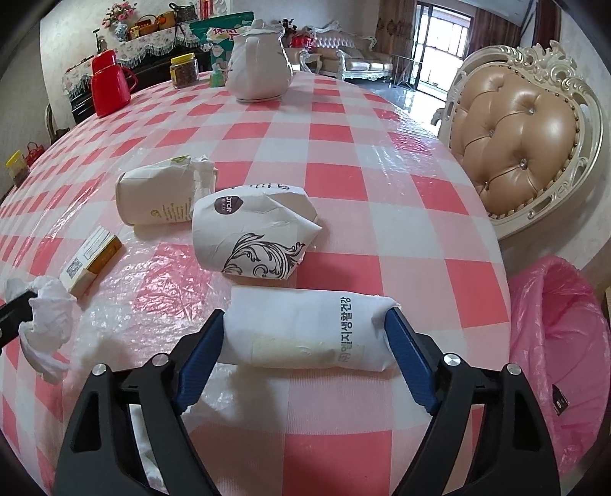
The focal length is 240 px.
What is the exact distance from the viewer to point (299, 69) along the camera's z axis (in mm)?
2289

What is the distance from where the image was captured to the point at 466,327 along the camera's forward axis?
0.128 meters

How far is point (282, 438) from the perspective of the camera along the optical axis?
9.0cm

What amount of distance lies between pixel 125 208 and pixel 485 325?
0.289m

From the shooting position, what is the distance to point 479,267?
0.520 ft

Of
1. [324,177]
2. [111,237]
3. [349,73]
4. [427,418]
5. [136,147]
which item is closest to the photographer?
[427,418]

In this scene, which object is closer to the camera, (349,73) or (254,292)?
(254,292)

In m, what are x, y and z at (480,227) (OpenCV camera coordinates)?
(0.172, -0.025, 0.188)

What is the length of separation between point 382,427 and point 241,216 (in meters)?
0.133

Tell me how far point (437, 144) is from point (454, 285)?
0.849ft

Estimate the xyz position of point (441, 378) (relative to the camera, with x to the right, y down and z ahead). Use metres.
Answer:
(0.047, 0.045, 0.065)

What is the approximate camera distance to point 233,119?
30.6cm

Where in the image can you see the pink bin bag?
(558,343)

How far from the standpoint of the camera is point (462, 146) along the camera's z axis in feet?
1.590

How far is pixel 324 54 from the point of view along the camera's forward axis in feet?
8.798

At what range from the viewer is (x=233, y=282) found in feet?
0.473

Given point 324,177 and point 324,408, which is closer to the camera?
point 324,408

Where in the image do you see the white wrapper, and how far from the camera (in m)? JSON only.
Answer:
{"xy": [306, 330], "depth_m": 0.104}
